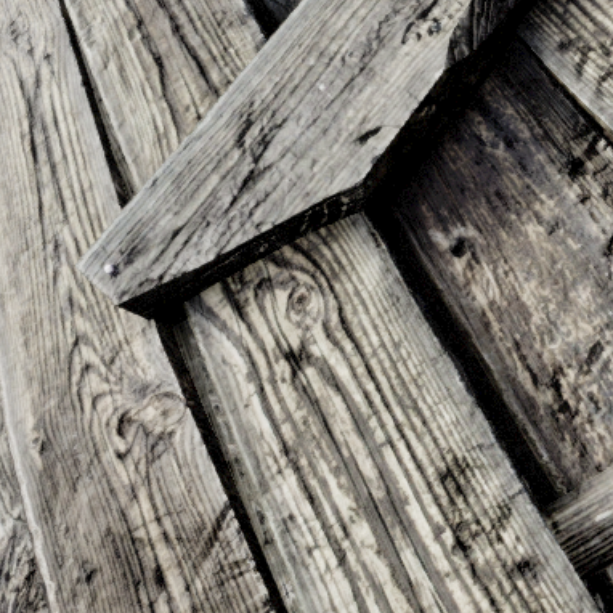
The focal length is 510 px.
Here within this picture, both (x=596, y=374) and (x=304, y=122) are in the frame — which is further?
(x=304, y=122)

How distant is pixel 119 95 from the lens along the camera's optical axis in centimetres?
144

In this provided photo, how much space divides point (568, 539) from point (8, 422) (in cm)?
129

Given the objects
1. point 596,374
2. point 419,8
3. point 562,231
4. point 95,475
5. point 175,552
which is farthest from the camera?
point 95,475

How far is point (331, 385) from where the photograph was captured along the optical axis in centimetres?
106

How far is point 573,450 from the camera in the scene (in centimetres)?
90

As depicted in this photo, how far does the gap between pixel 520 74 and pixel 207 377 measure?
0.99 metres

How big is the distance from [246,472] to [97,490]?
0.35 metres

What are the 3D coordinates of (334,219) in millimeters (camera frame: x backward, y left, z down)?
(-1101, -65, -193)

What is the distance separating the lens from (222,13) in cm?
135

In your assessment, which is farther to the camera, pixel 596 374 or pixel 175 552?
pixel 175 552

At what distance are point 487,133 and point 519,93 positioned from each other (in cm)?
12

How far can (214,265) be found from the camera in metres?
1.18

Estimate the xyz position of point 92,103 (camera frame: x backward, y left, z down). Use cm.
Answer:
(-154, 61, -59)

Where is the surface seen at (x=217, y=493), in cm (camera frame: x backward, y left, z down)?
(-114, 17, 37)

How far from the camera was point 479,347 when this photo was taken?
3.28ft

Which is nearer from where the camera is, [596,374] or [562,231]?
[596,374]

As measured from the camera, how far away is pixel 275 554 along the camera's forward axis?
111cm

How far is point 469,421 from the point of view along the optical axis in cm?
93

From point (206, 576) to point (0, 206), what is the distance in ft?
3.81

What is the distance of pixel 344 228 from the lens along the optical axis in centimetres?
110

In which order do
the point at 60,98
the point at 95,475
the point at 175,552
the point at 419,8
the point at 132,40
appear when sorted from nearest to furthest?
the point at 419,8 < the point at 175,552 < the point at 95,475 < the point at 132,40 < the point at 60,98

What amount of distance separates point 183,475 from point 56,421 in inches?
14.9
